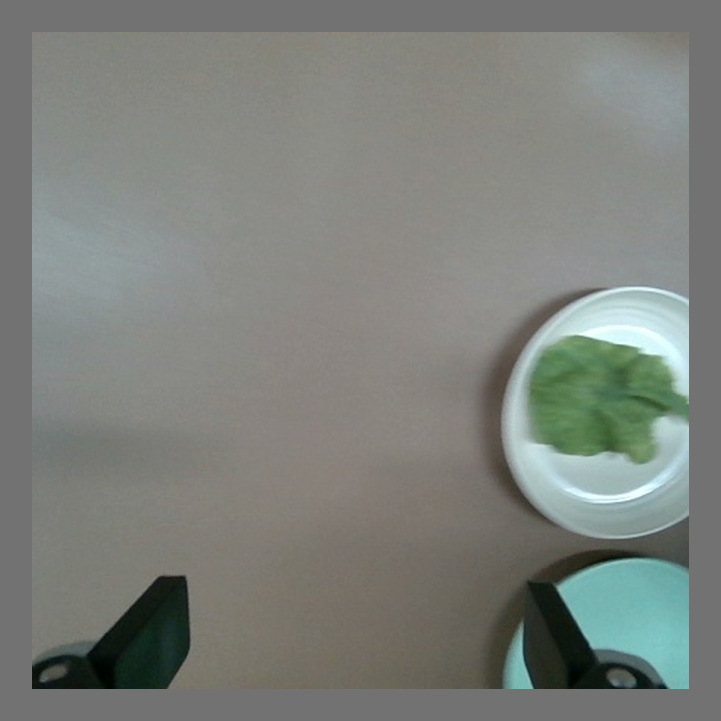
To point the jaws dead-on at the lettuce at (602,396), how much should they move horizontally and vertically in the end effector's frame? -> For the TCP to aim directly at the lettuce at (602,396), the required in-plane correction is 0.17 meters to the right and 0.03 meters up.
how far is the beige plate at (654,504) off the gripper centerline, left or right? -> Laterally, the beige plate at (654,504) lies away from the gripper tips by 0.22 meters to the right.
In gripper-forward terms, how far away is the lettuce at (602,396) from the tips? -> The gripper's remaining advance to be level with the lettuce at (602,396) is 0.28 meters.
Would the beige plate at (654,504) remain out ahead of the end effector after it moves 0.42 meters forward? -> no
